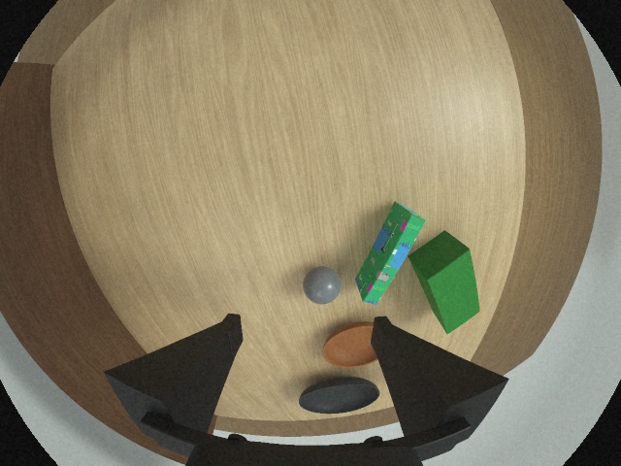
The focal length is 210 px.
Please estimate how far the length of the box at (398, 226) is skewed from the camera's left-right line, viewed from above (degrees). 70
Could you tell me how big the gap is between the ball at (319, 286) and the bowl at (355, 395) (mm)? 190
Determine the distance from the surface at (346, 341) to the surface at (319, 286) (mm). 151
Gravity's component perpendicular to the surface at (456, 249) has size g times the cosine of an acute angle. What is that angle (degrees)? 90
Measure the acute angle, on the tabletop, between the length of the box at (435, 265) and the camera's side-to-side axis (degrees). 55
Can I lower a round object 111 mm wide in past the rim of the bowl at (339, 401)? Yes
